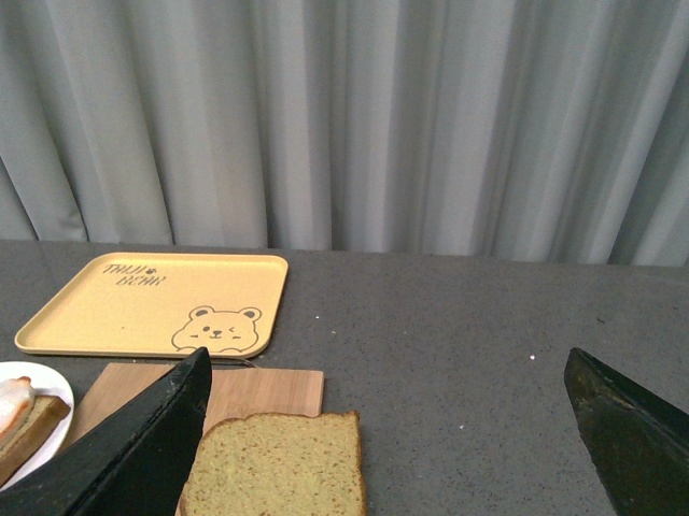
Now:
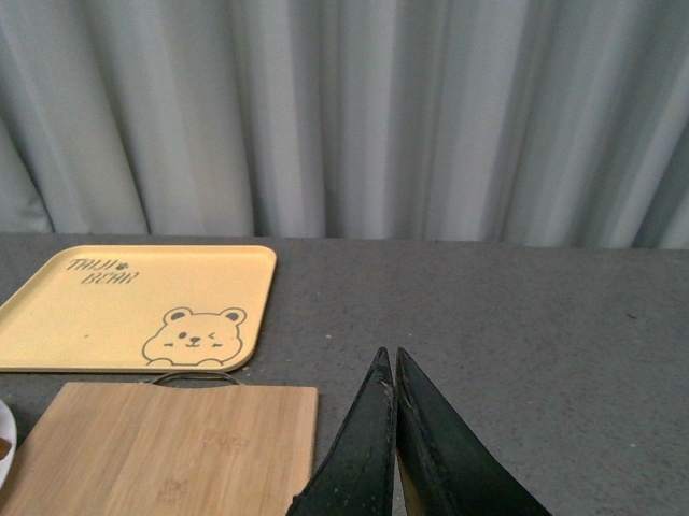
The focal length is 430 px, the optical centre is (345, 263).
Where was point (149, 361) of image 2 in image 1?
[177, 349]
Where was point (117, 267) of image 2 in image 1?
[147, 271]
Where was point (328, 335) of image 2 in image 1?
[333, 331]
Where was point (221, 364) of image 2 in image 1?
[240, 353]
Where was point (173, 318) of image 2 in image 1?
[198, 315]
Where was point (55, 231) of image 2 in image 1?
[90, 240]
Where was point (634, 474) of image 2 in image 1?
hidden
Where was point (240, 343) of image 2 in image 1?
[256, 336]
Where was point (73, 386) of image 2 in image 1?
[114, 367]
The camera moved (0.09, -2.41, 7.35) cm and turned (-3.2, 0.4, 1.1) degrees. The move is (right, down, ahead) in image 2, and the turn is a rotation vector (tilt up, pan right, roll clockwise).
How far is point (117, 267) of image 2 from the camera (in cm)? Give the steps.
In image 1: (147, 271)
Lens distortion: small
Without the rotation = (147, 271) rotated by (3.2, -0.4, -1.1) degrees = (143, 251)
Parallax in x = 143 - 117 = 26 px
Pixels from centre = 143 - 345 = -202 px
Depth = (focal length × move right - pixels from centre × move ahead) / parallax = (430 × 0.09 - (-202) × 7.35) / 26 = (38.7 - (-1484.7)) / 26 = 1523.4 / 26 = 58.6 cm
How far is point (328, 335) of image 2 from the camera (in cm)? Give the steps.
In image 1: (333, 331)
Lens distortion: small
Without the rotation = (333, 331) rotated by (3.2, -0.4, -1.1) degrees = (331, 307)
Parallax in y = 307 - 335 = -28 px
Pixels from centre = 307 - 263 = 44 px
Depth = (focal length × move down - pixels from centre × move ahead) / parallax = (430 × (-2.41) - 44 × 7.35) / (-28) = (-1036.3 - 323.4) / (-28) = -1359.7 / (-28) = 48.6 cm
